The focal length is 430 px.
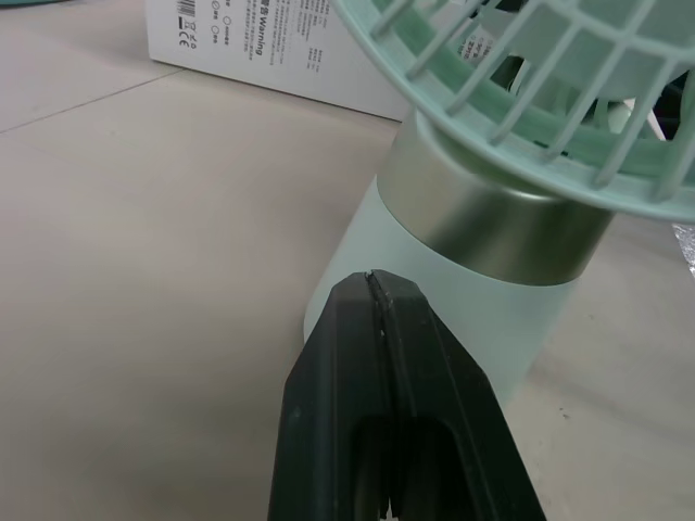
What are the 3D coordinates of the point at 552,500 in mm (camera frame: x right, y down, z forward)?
(64, 76, 133)

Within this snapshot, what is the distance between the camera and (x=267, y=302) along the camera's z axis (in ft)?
0.545

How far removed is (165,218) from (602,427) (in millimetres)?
197

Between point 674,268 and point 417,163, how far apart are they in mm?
248

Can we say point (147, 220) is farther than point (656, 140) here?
Yes

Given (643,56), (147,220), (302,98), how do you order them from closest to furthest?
1. (643,56)
2. (147,220)
3. (302,98)

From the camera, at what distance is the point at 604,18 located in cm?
6.7

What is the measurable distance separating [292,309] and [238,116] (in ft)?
0.564

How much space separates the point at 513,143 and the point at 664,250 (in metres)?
0.270

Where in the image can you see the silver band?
(489, 212)

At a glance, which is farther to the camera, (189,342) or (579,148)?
(189,342)

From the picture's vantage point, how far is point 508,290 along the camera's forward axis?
10.8 cm

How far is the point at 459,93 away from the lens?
75 mm

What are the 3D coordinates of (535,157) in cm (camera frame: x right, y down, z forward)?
(3.3, -1.8, 7.4)

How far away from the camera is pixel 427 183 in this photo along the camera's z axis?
10.2 cm

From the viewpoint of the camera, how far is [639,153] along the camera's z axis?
0.072 m

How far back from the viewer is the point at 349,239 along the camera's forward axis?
0.431 ft

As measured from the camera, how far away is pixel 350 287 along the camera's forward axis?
93 millimetres
